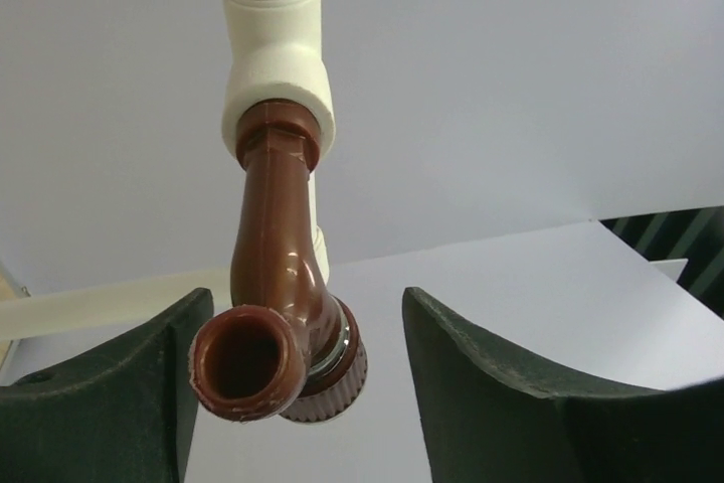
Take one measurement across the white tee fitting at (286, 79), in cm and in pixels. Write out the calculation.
Real size ≈ 3.3 cm
Endpoints: (228, 79), (328, 79)
Apparent size = 328 − 228 = 100 px
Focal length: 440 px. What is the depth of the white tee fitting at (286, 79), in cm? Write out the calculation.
Depth = focal length × real size / apparent size = 440 × 3.3 / 100 = 14.5 cm
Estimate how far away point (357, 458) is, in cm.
48.6
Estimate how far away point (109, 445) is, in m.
0.073
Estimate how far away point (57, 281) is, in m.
0.642
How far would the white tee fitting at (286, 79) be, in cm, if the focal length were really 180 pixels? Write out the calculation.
Depth = focal length × real size / apparent size = 180 × 3.3 / 100 = 5.9 cm
